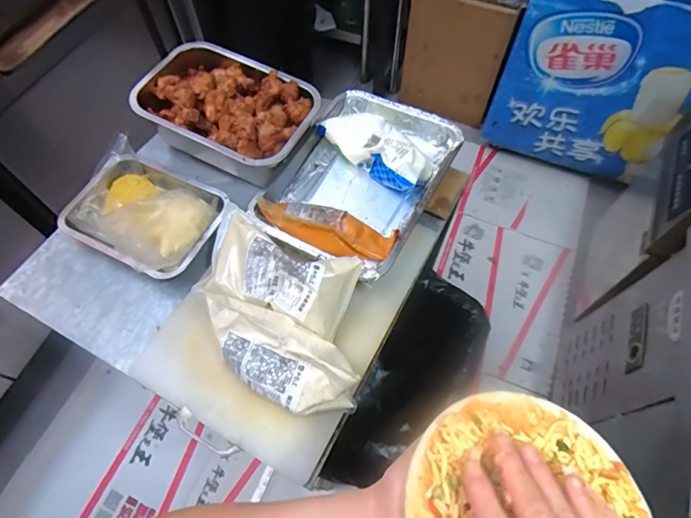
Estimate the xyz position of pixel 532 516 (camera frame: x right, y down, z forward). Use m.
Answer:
(0.108, 0.149, 0.244)

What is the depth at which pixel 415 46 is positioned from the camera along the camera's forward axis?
157.2 centimetres

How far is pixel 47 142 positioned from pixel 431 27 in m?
1.26

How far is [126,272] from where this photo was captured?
694mm

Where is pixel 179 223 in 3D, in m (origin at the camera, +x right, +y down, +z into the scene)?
(-0.263, -0.056, 0.669)

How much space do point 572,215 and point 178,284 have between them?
143.9 cm

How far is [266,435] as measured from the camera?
0.58 metres

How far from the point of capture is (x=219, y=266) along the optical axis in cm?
66.4

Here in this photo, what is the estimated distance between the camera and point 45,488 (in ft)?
3.93

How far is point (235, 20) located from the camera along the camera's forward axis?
1.40 meters

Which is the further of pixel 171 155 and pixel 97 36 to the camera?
pixel 97 36

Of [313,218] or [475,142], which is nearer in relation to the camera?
[313,218]

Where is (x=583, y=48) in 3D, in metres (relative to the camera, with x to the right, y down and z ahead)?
(0.677, -0.599, 1.200)

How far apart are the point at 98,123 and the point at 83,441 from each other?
0.96 metres

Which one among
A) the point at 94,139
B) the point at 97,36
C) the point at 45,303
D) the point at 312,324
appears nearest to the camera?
the point at 312,324

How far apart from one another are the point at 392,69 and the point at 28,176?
131.2 centimetres

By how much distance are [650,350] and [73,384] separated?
1512mm

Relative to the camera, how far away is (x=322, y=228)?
2.198 feet

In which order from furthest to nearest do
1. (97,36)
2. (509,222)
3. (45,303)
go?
1. (509,222)
2. (97,36)
3. (45,303)

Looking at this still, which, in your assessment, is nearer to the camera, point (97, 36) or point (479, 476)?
point (479, 476)

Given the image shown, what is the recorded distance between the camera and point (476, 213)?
5.209 feet

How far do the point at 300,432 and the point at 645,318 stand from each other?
2.528 ft

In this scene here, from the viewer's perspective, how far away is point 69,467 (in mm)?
1237
